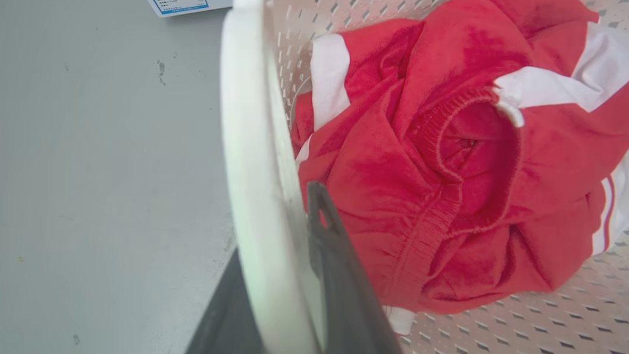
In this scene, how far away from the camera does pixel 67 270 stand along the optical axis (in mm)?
406

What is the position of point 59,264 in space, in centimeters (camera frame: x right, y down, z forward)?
(-37.3, 12.8, 40.6)

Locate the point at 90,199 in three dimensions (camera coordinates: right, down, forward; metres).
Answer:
(-0.332, 0.034, 0.419)

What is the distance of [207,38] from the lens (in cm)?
42.3

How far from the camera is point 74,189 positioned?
1.373ft

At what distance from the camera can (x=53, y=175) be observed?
0.419 meters

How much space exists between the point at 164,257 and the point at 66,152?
0.739 feet

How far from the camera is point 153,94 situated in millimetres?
342

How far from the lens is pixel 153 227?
0.405 metres

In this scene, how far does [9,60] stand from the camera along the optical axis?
432mm

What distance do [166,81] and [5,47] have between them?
1.151 ft

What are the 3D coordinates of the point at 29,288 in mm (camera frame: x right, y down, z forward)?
(-414, 164, 397)

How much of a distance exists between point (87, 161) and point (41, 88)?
133 mm

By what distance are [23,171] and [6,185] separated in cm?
3.5

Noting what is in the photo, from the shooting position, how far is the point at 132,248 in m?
0.411

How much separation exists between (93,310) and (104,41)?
0.370 m

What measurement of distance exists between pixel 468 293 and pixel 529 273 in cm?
5.1

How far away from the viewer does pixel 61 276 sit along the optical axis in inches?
15.90
